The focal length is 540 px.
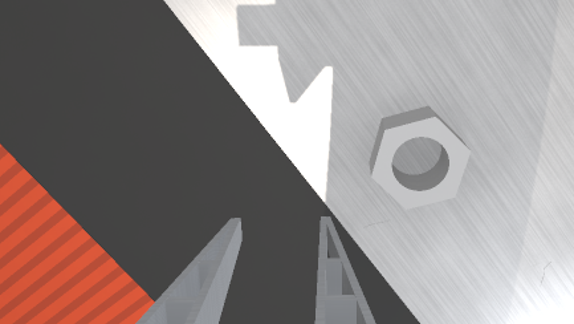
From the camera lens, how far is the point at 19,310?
122.7 cm

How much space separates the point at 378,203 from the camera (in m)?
0.26

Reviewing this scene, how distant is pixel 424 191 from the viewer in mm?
236

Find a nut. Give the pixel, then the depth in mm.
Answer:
[424, 182], 244 mm

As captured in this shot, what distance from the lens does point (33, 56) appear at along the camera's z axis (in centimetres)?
25.6

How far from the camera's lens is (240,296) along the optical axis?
0.943 ft

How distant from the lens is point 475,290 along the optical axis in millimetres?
272

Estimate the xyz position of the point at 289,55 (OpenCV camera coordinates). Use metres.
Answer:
(0.001, -0.048, 0.243)

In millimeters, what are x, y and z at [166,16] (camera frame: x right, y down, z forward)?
(-54, -65, 243)

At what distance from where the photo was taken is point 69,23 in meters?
0.25

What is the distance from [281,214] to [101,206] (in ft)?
0.30

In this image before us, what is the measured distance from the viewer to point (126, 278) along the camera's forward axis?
3.853 ft
